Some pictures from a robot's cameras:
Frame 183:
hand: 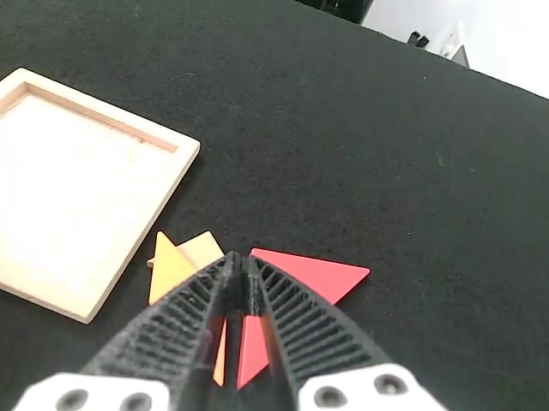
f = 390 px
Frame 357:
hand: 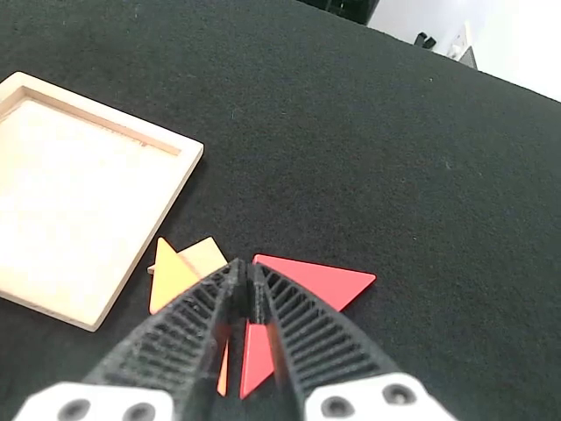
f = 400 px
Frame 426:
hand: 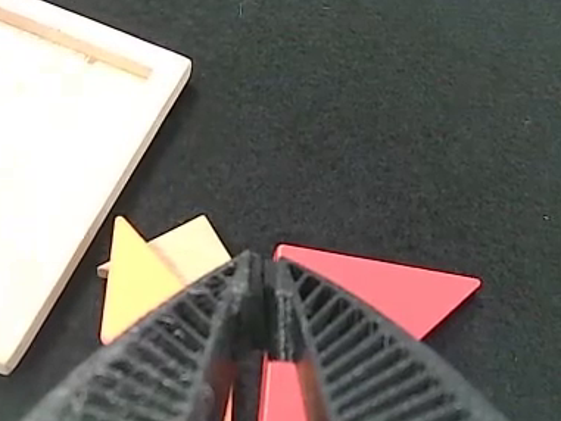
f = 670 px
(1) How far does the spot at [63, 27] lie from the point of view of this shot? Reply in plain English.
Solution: Measured from the camera, the spot at [63, 27] is 22.6 cm away.
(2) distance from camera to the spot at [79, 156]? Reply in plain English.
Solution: Measured from the camera, the spot at [79, 156] is 20.5 cm away.
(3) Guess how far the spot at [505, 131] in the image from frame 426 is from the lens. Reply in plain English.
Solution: The distance between the lens and the spot at [505, 131] in the image from frame 426 is 25.1 cm.
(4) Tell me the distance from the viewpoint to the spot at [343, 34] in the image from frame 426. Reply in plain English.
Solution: The depth of the spot at [343, 34] in the image from frame 426 is 25.8 cm.
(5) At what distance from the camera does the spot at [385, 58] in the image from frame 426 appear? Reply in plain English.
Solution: The distance from the camera to the spot at [385, 58] in the image from frame 426 comes out to 25.7 cm.
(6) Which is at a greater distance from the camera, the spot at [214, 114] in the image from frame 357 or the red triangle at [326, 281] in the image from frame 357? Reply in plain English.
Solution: Between the spot at [214, 114] in the image from frame 357 and the red triangle at [326, 281] in the image from frame 357, the one lying at greater depth is the spot at [214, 114] in the image from frame 357.
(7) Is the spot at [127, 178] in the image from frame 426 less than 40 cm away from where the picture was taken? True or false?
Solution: True
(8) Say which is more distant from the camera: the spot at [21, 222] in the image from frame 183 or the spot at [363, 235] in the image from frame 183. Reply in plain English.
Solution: Of the spot at [21, 222] in the image from frame 183 and the spot at [363, 235] in the image from frame 183, the more remote from the camera is the spot at [363, 235] in the image from frame 183.
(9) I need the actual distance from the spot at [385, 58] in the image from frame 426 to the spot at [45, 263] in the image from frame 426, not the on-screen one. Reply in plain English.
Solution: Going straight from the spot at [385, 58] in the image from frame 426 to the spot at [45, 263] in the image from frame 426 covers 14.5 cm.
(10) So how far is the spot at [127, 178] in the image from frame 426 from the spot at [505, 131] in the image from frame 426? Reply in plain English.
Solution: The real-world distance between the spot at [127, 178] in the image from frame 426 and the spot at [505, 131] in the image from frame 426 is approximately 14.1 cm.
